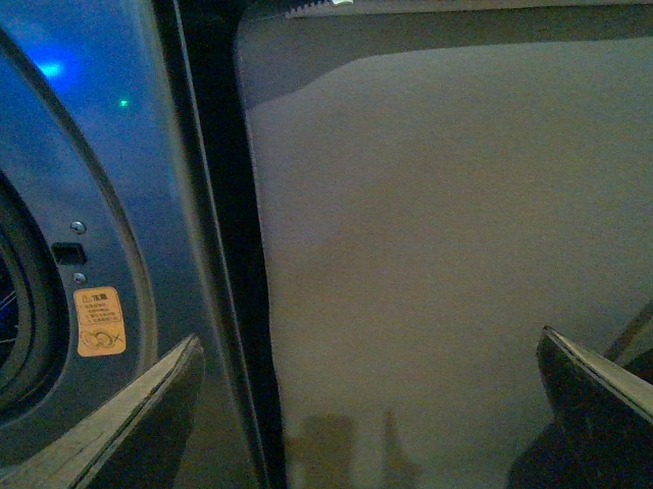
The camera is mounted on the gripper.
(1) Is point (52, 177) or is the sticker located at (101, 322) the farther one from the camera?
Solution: the sticker located at (101, 322)
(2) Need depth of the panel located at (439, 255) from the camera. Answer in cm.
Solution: 27 cm
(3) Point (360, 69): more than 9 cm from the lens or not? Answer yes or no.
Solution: yes
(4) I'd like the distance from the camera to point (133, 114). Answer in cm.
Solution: 20 cm
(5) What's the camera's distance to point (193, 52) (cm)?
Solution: 21 cm
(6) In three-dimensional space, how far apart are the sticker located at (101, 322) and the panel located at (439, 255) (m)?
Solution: 0.24 m
